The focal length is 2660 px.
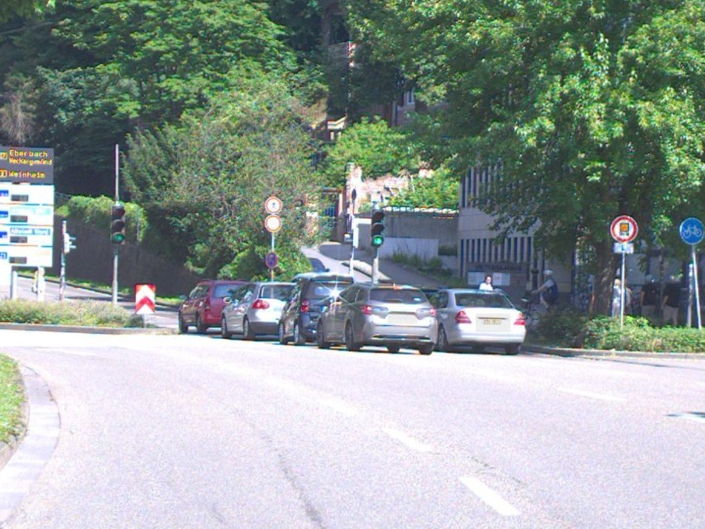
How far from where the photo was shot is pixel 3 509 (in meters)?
17.5

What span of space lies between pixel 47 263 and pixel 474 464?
187 ft

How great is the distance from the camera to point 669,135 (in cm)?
6027

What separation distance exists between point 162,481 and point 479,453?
385cm

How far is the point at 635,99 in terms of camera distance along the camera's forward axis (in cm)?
5799

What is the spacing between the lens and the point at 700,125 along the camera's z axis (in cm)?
5765

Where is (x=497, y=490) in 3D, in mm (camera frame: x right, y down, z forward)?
(1022, 1584, 18754)

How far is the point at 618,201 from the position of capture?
60771 mm

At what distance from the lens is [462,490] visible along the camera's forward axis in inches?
741

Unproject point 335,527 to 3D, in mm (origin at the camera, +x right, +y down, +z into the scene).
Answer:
(-105, 1590, 16161)

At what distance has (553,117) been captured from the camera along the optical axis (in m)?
59.8

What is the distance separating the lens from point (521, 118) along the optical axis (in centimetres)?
6530

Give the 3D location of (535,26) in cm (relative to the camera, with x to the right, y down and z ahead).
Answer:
(397, -513, 5806)

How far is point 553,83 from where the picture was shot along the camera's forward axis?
194ft

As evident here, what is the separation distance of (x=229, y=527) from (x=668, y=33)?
42.5m
